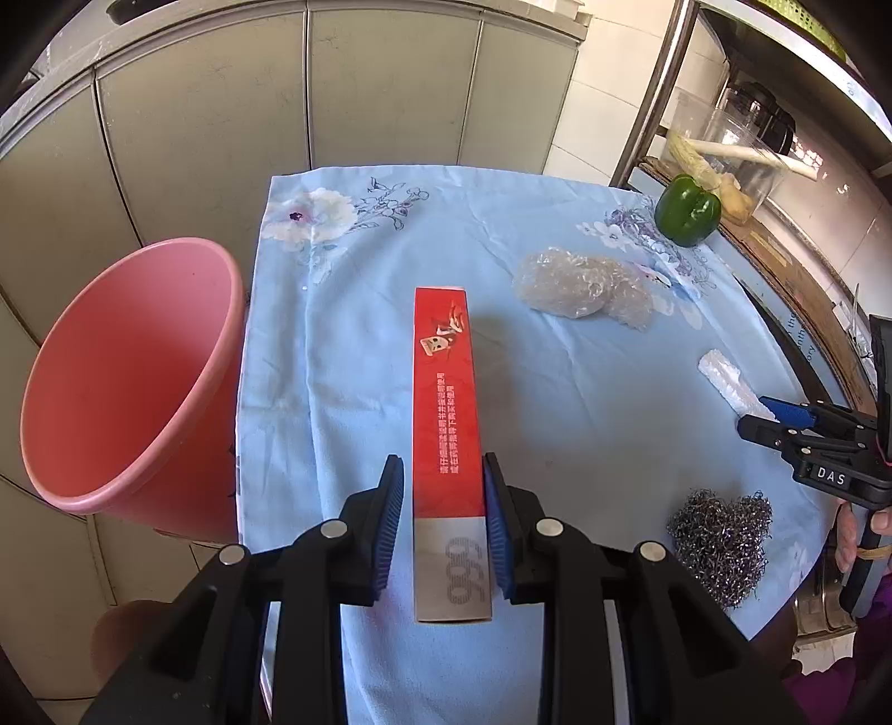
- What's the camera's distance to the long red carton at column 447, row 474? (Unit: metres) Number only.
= 0.108
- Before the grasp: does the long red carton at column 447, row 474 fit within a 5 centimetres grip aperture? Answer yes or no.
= Yes.
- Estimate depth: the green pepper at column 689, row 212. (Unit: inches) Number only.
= 11.2
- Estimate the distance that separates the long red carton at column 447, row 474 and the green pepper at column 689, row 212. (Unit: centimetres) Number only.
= 39.6
